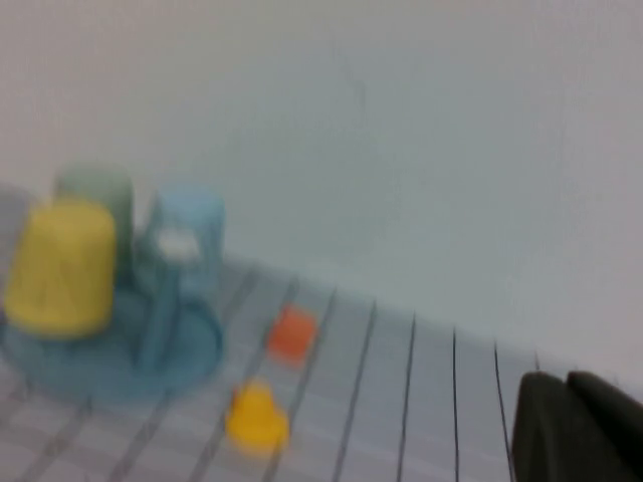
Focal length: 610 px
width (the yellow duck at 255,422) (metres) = 0.04
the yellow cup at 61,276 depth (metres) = 0.36
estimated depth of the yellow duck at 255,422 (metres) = 0.43
